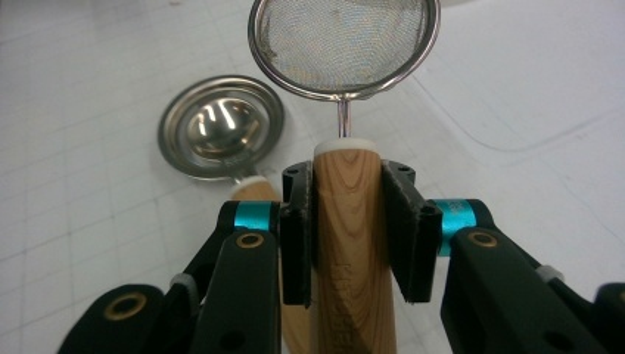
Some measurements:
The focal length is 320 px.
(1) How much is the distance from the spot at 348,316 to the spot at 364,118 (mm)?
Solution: roughly 139 mm
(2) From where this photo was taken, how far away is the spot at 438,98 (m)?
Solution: roughly 0.197 m
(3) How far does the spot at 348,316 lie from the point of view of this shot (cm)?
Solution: roughly 7.4 cm
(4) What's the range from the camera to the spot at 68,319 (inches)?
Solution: roughly 5.9 in
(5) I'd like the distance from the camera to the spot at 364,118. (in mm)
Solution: roughly 194 mm
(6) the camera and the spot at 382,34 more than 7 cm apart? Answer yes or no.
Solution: yes
